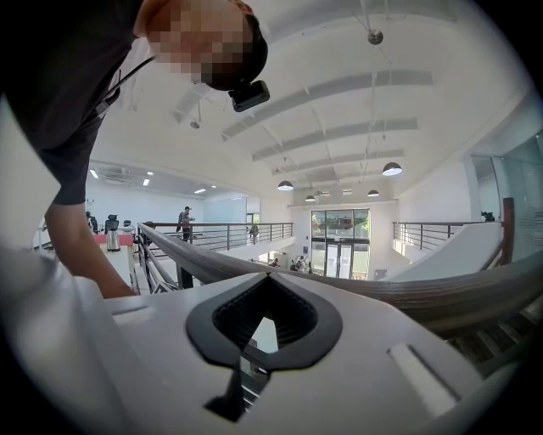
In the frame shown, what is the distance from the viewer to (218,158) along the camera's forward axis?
9.375 feet

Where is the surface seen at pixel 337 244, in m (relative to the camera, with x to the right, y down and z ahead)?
(2.976, 1.333, 5.379)

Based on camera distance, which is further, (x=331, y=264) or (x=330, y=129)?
(x=331, y=264)

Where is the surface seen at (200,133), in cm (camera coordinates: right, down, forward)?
(-157.6, -180.4, 238.0)

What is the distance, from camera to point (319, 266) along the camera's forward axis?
18.774 feet

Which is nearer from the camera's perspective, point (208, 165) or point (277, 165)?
point (208, 165)

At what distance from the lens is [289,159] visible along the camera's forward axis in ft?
12.268

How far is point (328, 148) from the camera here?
117.94 inches

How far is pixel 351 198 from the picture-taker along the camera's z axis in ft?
15.615

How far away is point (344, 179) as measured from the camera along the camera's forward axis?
4.452m

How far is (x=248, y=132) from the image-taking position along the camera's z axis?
266.3cm

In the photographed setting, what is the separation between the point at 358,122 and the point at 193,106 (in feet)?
10.349

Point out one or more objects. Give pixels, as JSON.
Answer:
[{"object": "round pendant ceiling lamps", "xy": [390, 168]}, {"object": "tall glass entrance doors", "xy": [339, 234]}]

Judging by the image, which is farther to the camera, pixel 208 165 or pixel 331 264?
pixel 331 264

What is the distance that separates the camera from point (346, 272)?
16.694 feet

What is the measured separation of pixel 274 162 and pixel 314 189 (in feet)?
8.219

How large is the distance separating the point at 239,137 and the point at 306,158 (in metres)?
2.015

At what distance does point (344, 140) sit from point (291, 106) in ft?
5.413
